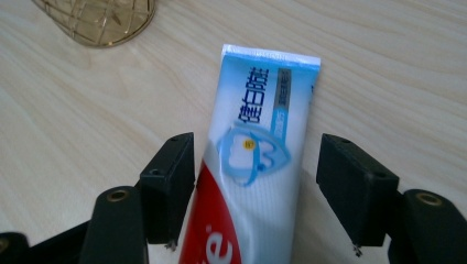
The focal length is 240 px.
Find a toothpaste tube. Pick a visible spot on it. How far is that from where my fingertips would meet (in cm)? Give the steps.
Where the fingertips would meet: pixel (252, 145), depth ≈ 11.2 cm
Toothpaste tube: pixel (242, 217), depth ≈ 10.1 cm
Forward = object depth - fingertip depth = 10.1 - 11.2 = -1.1 cm
Right of the fingertips ≈ -0.5 cm
Down from the fingertips ≈ 3.0 cm
Distance = sqrt(forward^2 + right^2 + down^2) = sqrt((-1.1)^2 + (-0.5)^2 + 3.0^2) = 3.2 cm
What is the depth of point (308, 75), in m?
0.137
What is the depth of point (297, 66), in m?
0.140
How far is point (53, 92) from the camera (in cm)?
15.9
